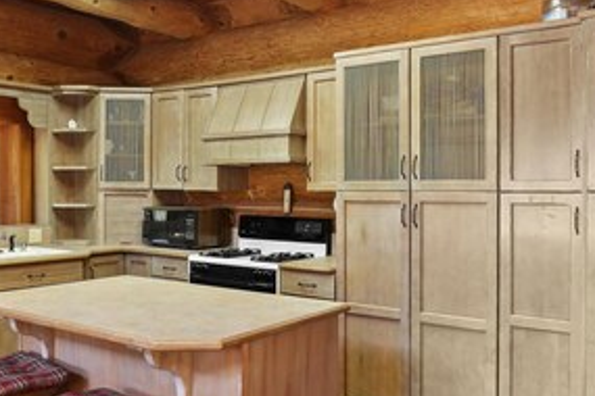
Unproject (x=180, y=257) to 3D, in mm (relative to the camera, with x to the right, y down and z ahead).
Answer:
(-867, 438, 4793)

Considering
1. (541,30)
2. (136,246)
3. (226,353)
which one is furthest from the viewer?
(136,246)

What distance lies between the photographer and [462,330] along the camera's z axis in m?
3.63

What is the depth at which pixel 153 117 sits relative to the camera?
17.3 ft

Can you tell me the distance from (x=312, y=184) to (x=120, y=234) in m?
1.82

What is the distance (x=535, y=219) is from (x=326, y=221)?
1545 mm

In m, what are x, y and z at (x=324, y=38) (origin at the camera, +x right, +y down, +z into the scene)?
(0.18, -1.15, 4.82)

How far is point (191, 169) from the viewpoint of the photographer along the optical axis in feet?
16.7

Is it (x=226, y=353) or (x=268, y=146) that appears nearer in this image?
(x=226, y=353)

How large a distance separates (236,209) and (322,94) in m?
1.27

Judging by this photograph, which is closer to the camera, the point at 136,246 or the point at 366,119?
the point at 366,119

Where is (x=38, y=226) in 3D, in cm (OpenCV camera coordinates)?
(-209, 23, 512)

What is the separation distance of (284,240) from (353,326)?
3.35 ft

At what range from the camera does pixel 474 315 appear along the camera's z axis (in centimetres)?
360

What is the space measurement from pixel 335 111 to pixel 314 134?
0.73 feet

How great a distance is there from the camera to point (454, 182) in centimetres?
366

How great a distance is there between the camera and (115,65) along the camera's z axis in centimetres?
590

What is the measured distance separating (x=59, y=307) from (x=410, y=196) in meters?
2.04

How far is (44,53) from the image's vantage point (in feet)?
17.1

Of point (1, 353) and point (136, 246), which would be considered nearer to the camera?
point (1, 353)

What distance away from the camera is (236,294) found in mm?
2936

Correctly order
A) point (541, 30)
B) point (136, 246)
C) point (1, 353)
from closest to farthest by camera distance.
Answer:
point (541, 30), point (1, 353), point (136, 246)

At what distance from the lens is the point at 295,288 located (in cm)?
415
